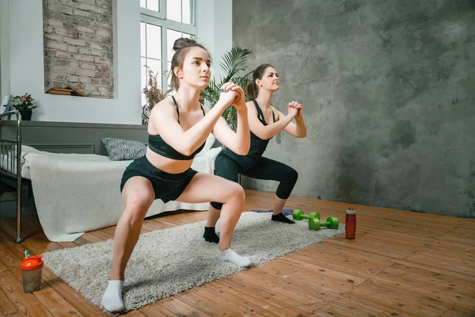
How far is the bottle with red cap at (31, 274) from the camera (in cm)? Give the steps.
Edges: (28, 250), (24, 292)
Actual size ~ 18.3 cm
Size in pixels = sqrt((28 - 24)**2 + (292 - 250)**2) = 42 px
Focal length ~ 340 px
Distance from the camera = focal length * actual size / size in pixels = 340 * 18.3 / 42 = 148.1 cm
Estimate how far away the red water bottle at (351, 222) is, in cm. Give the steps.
Edges: (351, 209), (350, 239)
Actual size ~ 21.2 cm
Size in pixels = sqrt((351 - 350)**2 + (239 - 209)**2) = 30 px
Distance from the camera = focal length * actual size / size in pixels = 340 * 21.2 / 30 = 240.3 cm
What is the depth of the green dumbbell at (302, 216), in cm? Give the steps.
Edges: (292, 214), (320, 214)
Actual size ~ 23.9 cm
Size in pixels = 320 - 292 = 28 px
Distance from the camera = focal length * actual size / size in pixels = 340 * 23.9 / 28 = 290.2 cm
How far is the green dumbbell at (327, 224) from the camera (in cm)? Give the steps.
Edges: (308, 224), (338, 222)
Actual size ~ 23.8 cm
Size in pixels = sqrt((338 - 308)**2 + (224 - 222)**2) = 30 px
Distance from the camera = focal length * actual size / size in pixels = 340 * 23.8 / 30 = 269.7 cm
